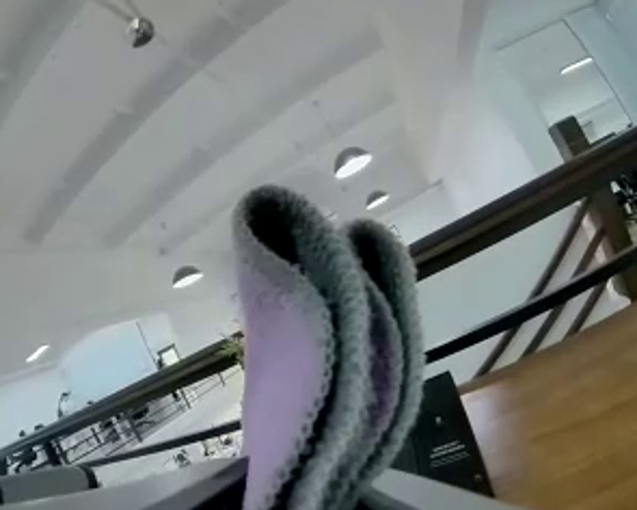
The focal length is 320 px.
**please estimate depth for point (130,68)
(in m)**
3.210 m

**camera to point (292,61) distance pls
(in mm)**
4242 mm

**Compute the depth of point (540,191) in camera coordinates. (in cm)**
71.6 cm

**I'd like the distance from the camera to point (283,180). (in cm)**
623.0 cm

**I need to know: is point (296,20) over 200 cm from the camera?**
Yes

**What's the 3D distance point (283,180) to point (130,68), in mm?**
3431 mm

